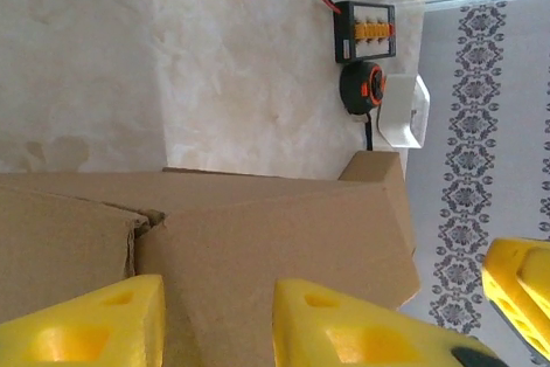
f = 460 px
end effector tip to the box at (11, 244) distance - 3.4 inches.
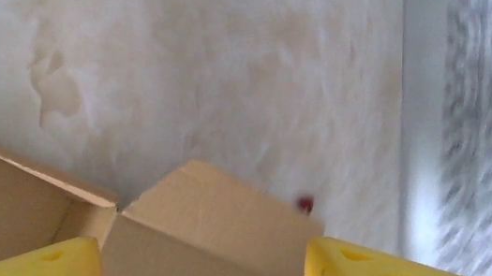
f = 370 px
end effector tip to the cardboard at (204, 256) distance - 5.4 inches.
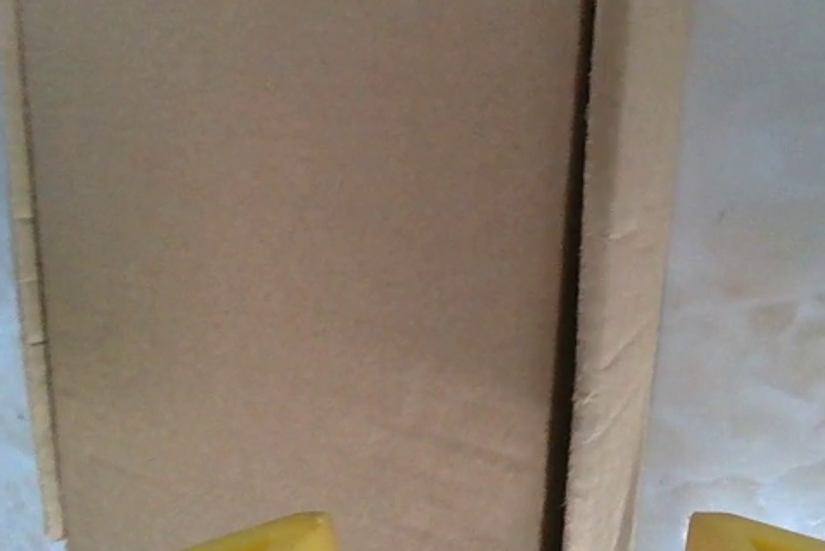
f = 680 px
end effector tip to the brown corrugated-cardboard box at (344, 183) distance - 2.7 inches.
